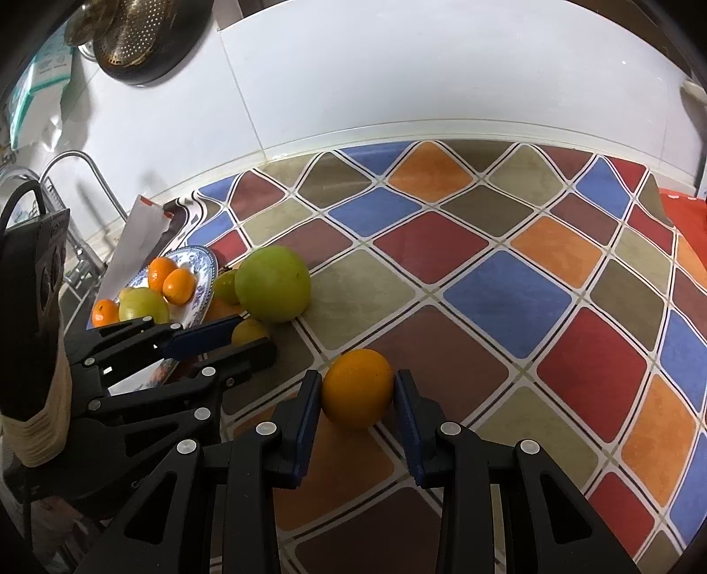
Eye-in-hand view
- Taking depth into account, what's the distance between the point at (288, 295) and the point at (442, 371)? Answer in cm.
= 9.9
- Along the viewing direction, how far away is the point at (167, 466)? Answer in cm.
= 5.2
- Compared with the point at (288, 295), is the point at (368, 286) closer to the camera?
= No
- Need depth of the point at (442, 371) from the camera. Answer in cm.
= 13.9
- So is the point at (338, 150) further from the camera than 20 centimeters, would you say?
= Yes
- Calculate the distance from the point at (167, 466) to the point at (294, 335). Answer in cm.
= 12.6
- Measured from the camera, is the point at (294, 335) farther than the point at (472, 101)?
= No
